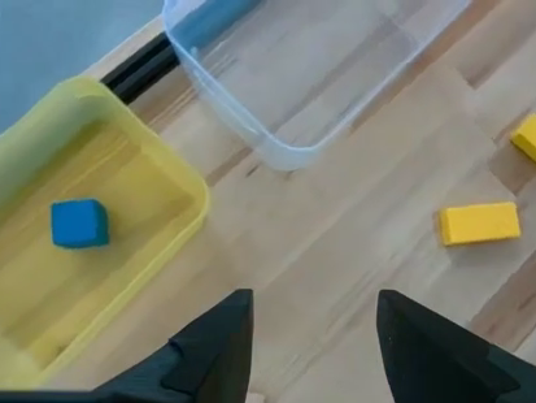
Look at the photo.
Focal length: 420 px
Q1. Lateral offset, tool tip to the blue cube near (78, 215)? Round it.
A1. left by 15 cm

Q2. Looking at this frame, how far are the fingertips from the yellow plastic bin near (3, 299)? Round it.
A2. 30 cm

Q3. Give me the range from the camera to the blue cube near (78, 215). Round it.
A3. 29 cm

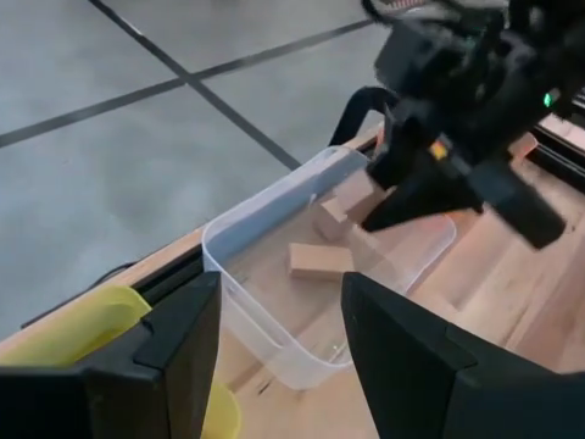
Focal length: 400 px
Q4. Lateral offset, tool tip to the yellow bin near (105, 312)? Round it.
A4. left by 11 cm

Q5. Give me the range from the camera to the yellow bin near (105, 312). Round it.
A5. 27 cm

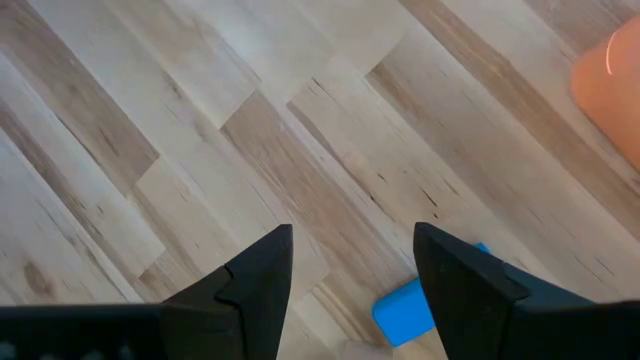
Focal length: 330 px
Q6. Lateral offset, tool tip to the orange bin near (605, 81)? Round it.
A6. right by 11 cm

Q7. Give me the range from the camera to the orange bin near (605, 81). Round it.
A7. 13 cm

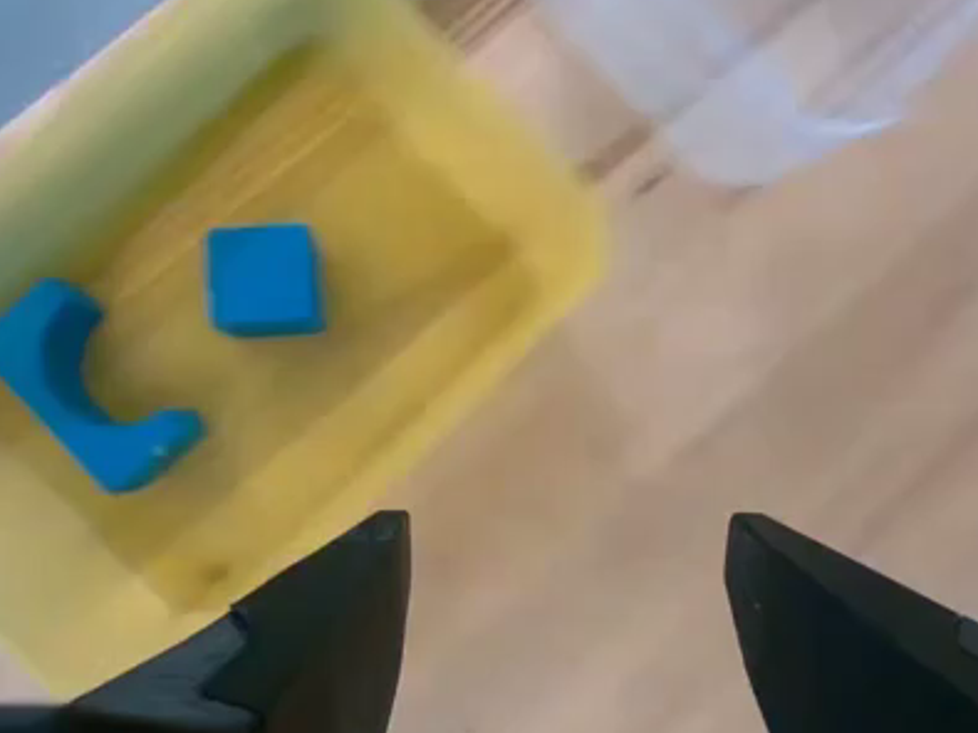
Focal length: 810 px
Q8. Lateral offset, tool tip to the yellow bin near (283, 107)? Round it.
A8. left by 9 cm

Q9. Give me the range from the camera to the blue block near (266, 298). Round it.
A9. 23 cm

